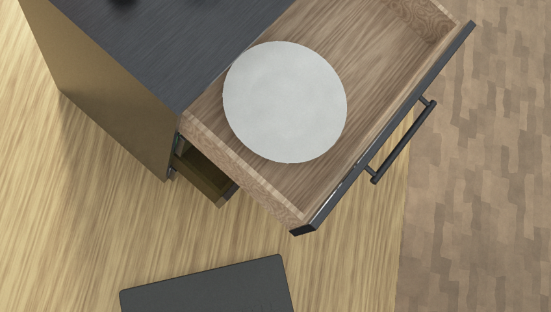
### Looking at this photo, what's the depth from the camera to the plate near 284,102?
72.8 cm

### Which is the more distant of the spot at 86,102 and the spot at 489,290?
the spot at 489,290

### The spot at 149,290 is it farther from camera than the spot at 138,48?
yes

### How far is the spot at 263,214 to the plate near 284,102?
35.4 cm

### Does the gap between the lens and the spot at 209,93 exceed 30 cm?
yes

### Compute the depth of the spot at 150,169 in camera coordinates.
96.9 cm

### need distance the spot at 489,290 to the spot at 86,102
183.0 cm

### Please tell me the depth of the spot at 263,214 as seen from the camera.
101.8 cm

